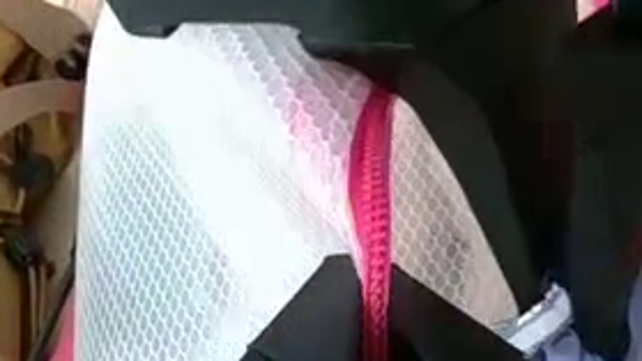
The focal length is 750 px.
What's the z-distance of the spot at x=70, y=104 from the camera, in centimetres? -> 33.0
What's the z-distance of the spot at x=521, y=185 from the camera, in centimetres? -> 14.4
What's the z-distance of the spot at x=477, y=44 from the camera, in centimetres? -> 12.9
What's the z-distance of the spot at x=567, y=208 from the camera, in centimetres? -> 15.6
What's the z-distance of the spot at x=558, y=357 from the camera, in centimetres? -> 15.7
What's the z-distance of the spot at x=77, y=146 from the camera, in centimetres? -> 35.8
